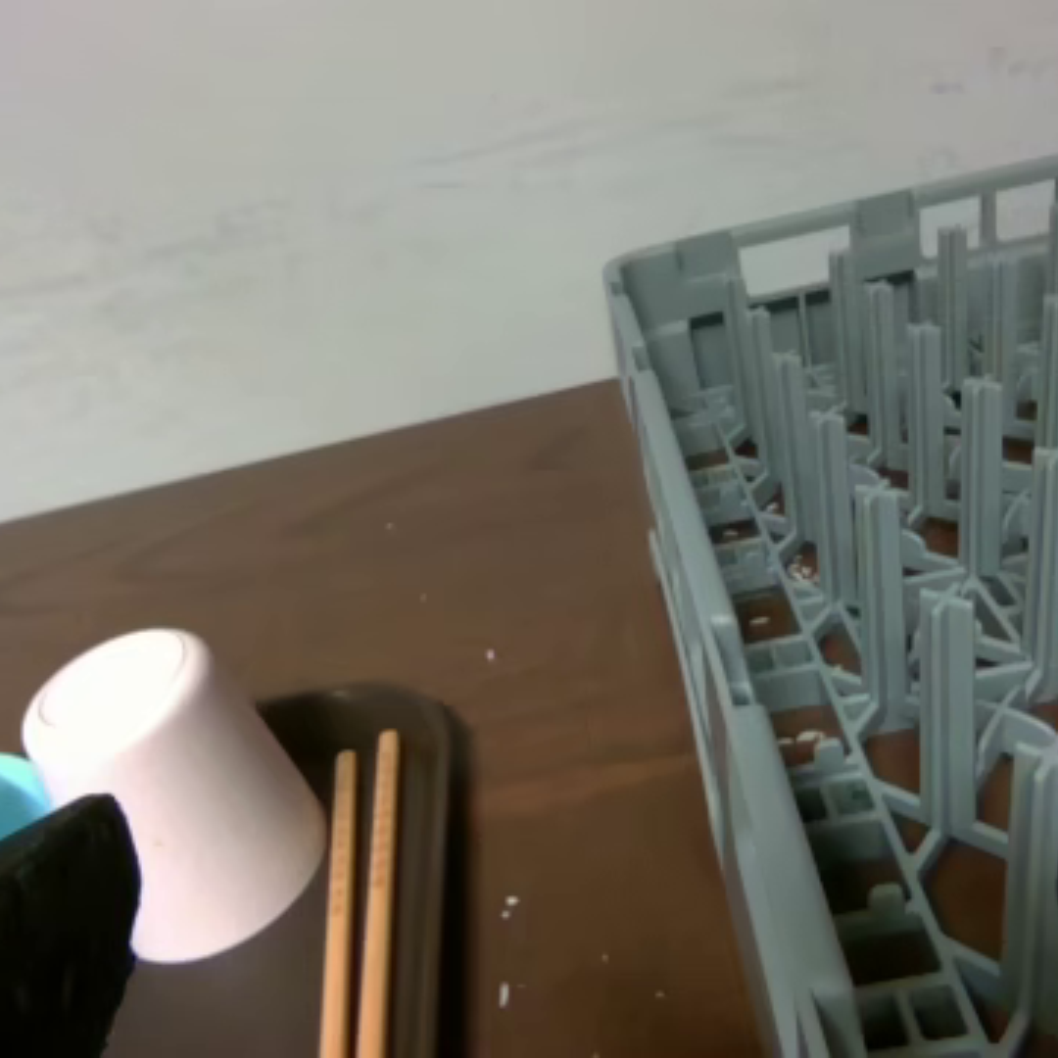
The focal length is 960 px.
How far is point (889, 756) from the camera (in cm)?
30.3
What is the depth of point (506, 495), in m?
0.515
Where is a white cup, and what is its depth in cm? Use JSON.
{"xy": [145, 730], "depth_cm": 26.6}
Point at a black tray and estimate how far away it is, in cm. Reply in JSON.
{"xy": [227, 1003], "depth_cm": 27.8}
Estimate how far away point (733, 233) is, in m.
0.456
